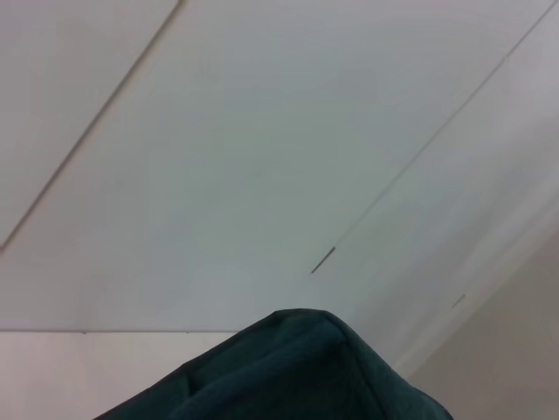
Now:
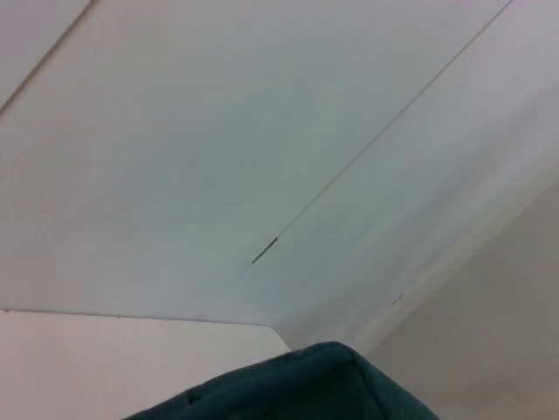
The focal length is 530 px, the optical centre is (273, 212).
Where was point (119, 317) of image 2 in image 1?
[186, 332]
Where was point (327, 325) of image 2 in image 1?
[388, 330]
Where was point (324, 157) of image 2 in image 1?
[379, 165]
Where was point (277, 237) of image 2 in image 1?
[334, 247]
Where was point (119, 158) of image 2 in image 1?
[182, 183]
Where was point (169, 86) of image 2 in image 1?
[227, 110]
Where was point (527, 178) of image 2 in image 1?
out of view
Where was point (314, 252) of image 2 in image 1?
[373, 258]
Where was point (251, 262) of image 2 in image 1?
[311, 273]
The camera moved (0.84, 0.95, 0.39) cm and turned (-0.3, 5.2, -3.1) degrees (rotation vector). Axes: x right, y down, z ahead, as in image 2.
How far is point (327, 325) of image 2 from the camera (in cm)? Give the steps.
In image 1: (388, 330)
Lens distortion: small
Corrected for the turn = (388, 330) rotated by (0.3, -5.2, 3.1) degrees = (332, 330)
Shift in x = 332 − 327 = 5 px, too small to triangulate
Depth ≈ 107.0 cm
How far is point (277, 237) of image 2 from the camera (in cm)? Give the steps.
In image 1: (334, 247)
Lens distortion: small
Corrected for the turn = (334, 247) rotated by (0.3, -5.2, 3.1) degrees = (284, 246)
Shift in y = 246 − 237 = 9 px, too small to triangulate
Depth ≈ 62.3 cm
